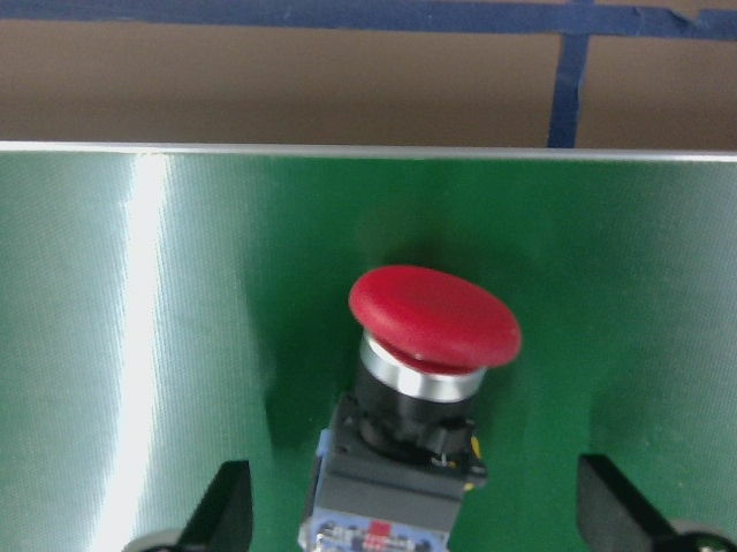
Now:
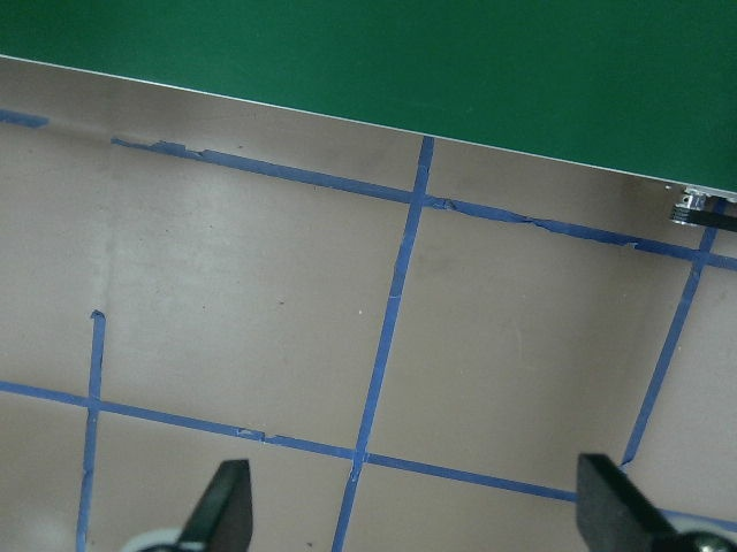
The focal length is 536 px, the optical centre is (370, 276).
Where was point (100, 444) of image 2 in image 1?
out of view
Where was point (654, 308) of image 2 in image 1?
out of view
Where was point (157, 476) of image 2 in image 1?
out of view
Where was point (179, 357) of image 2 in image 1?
out of view
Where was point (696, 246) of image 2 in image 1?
out of view
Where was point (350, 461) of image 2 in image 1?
out of view
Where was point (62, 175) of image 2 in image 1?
out of view
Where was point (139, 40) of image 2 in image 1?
out of view
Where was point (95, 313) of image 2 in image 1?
out of view
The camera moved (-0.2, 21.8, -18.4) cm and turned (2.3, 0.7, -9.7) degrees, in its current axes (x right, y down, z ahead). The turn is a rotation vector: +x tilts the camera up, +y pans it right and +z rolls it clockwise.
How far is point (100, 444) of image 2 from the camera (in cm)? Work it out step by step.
Same point in image 1: out of view, so can't triangulate
Depth ≈ 49.4 cm
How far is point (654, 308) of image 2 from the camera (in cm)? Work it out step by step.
Same point in image 1: out of view, so can't triangulate
Depth ≈ 44.8 cm
